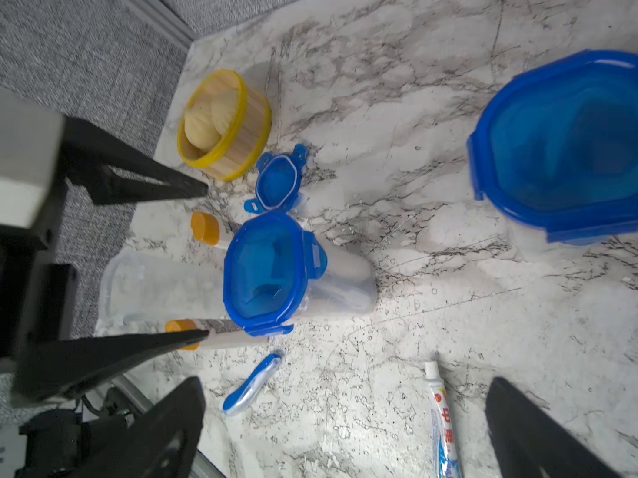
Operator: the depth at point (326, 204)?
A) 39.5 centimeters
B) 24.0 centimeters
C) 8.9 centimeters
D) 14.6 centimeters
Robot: A
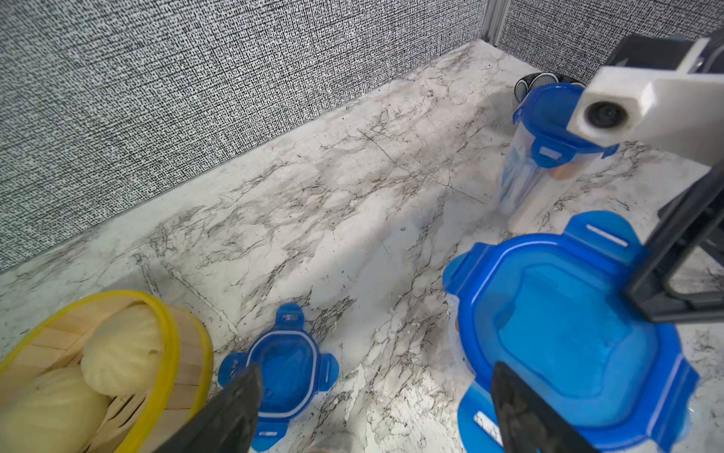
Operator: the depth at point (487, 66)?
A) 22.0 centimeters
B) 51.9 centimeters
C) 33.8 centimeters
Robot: B
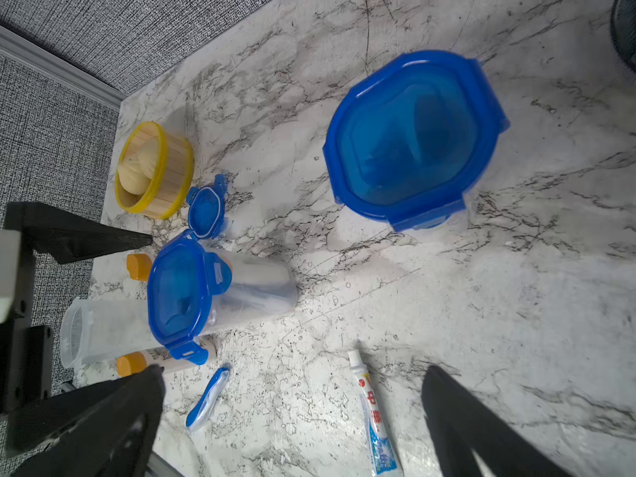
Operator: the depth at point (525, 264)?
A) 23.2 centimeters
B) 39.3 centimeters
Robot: A
